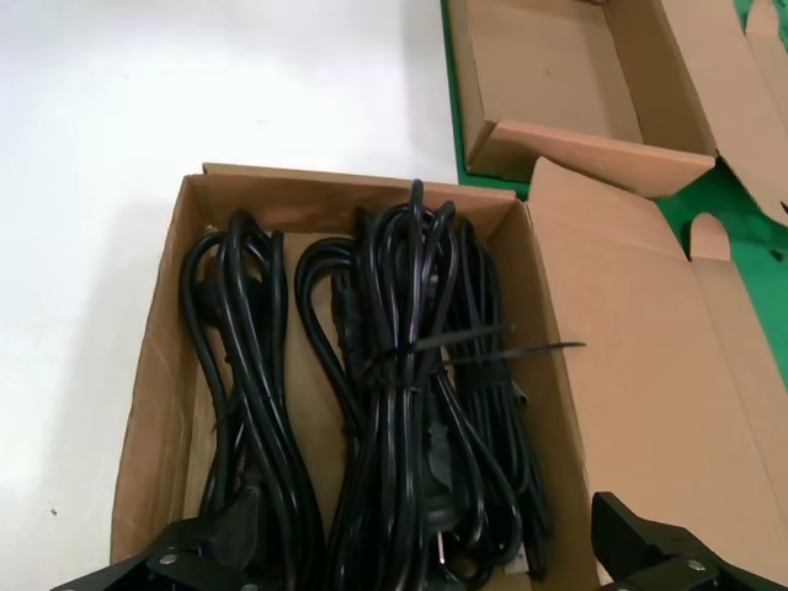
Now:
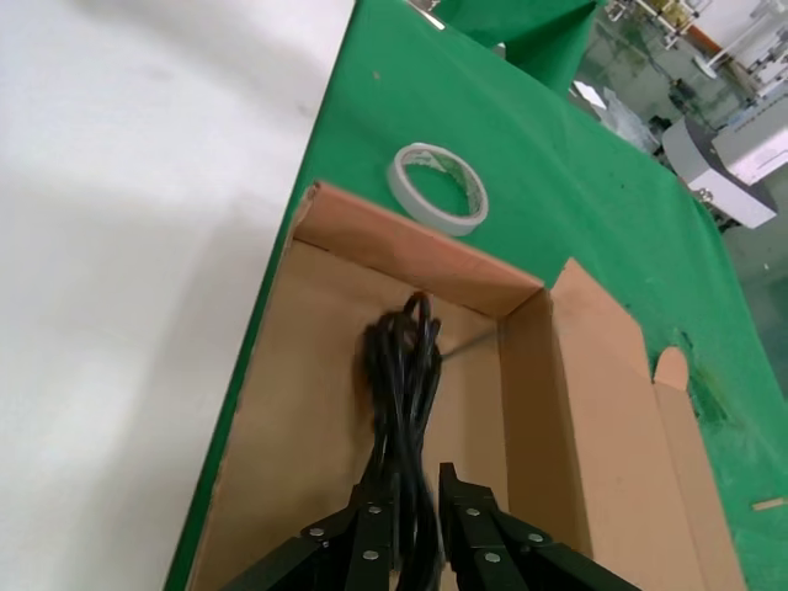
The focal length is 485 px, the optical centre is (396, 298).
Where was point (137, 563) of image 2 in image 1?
[437, 126]
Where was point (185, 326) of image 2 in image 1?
[410, 26]
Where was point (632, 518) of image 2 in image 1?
[727, 93]
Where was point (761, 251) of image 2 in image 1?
out of view
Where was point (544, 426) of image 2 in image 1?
[652, 46]
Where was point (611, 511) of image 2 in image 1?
[708, 81]
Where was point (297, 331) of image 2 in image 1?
[472, 23]
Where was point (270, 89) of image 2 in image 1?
out of view
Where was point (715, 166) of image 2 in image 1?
out of view
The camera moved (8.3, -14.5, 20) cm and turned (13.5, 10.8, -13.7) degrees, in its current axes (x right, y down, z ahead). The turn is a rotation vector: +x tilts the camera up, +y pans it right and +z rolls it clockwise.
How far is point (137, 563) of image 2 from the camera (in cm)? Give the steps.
Match in image 1: (437, 126)
Lens distortion: small
With the camera's turn undone = (437, 126) rotated by (-13.5, -10.8, 13.7) degrees = (370, 250)
Shift in y = 250 - 563 = -313 px
Pixels from centre = 250 - 298 = -48 px
Depth = (focal length · move down - pixels from centre · move ahead) / shift = (485 · (-14.5) - (-48) · 20) / (-313) = (-7032.5 - (-960)) / (-313) = -6072.5 / (-313) = 19.4 cm
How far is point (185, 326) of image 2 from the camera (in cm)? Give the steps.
Match in image 1: (410, 26)
Lens distortion: small
With the camera's turn undone = (410, 26) rotated by (-13.5, -10.8, 13.7) degrees = (367, 159)
Shift in x = 367 - 185 = 182 px
Pixels from centre = 367 - 396 = -29 px
Depth = (focal length · move right - pixels from centre · move ahead) / shift = (485 · 8.3 - (-29) · 20) / 182 = (4025.5 - (-580)) / 182 = 4605.5 / 182 = 25.3 cm
